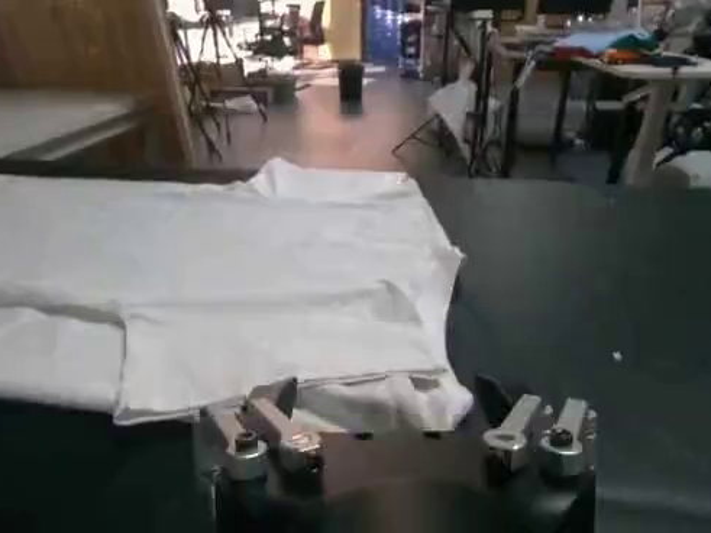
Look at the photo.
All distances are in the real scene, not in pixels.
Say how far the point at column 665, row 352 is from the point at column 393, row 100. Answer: 504 centimetres
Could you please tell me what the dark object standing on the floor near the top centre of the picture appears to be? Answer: A dark waste bin
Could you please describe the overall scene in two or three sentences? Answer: A white garment lies partly folded on a dark tabletop, with a pair of metal and black gripper mechanisms at the bottom edge of the view. Beyond the table is a cluttered indoor workspace with a grey floor, tripod-like stands, tables and assorted equipment. Bright light comes in at the back of the room.
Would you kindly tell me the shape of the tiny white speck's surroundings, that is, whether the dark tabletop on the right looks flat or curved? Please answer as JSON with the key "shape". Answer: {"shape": "flat"}
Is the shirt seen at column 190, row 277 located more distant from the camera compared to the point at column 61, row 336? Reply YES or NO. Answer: YES
